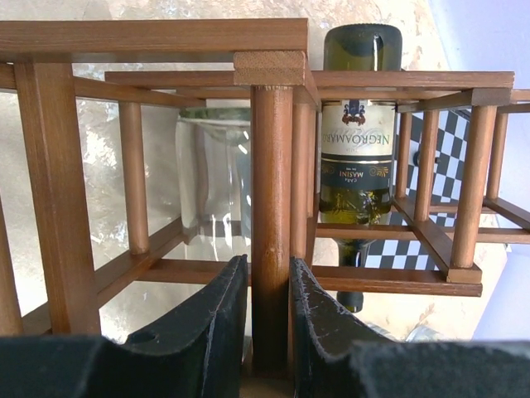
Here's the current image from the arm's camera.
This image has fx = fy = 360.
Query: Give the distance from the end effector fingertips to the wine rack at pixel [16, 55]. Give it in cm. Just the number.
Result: 11
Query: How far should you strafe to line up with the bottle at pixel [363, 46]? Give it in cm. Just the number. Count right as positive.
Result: 7
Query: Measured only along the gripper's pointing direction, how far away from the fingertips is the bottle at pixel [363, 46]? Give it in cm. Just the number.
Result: 22
